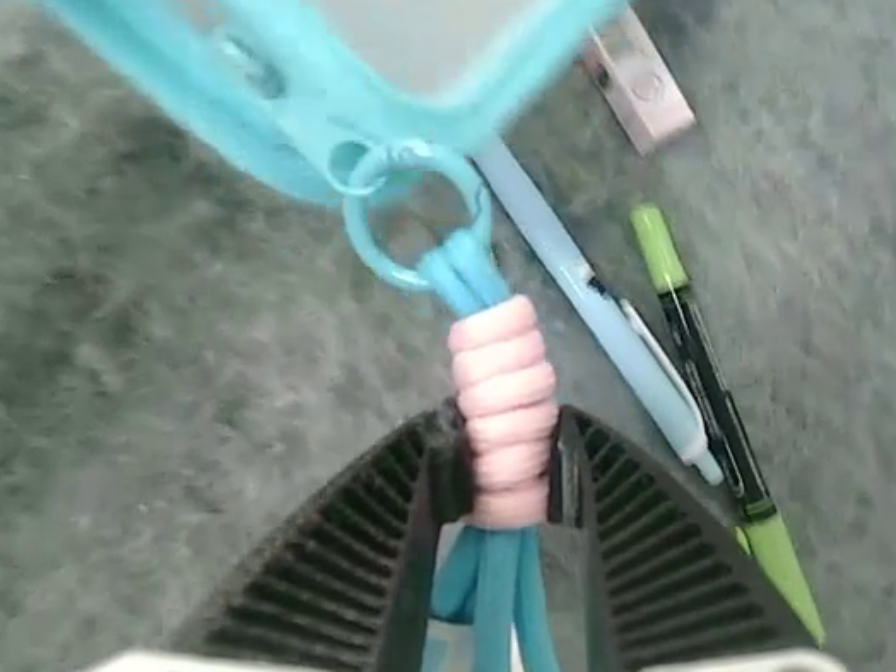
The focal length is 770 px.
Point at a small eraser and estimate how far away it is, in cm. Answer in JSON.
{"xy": [642, 81], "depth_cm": 23.7}
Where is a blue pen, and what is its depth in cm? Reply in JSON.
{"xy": [599, 310], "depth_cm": 22.5}
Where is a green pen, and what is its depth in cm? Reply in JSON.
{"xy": [717, 395], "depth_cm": 23.0}
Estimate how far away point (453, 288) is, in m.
0.14
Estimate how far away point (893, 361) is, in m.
0.25
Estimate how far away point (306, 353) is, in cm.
21.7
